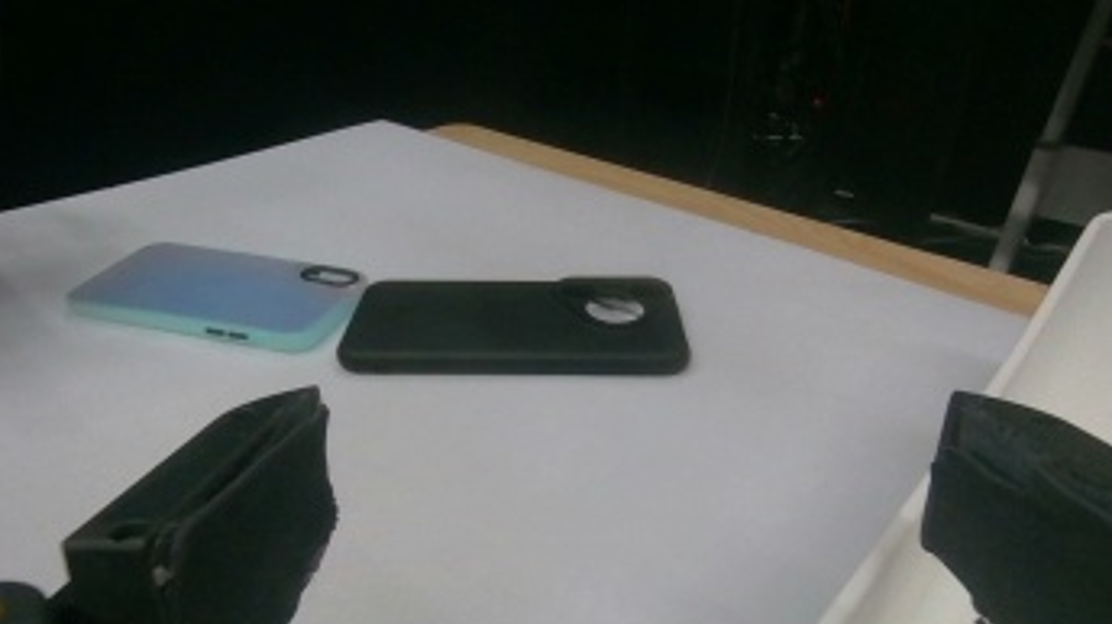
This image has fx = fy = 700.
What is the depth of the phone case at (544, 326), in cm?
33.7
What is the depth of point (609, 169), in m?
0.60
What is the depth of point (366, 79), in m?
1.29
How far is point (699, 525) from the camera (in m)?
0.25
